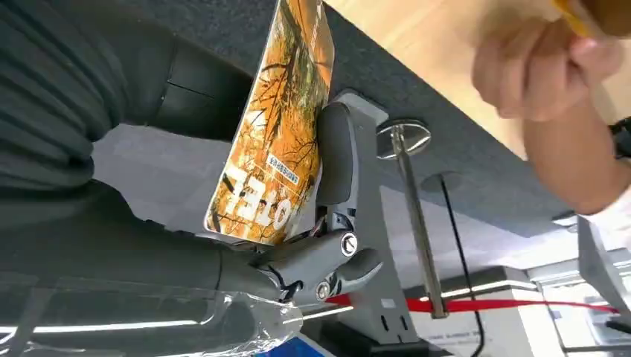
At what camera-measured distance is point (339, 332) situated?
100.2 centimetres

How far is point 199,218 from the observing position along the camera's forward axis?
7.944 ft
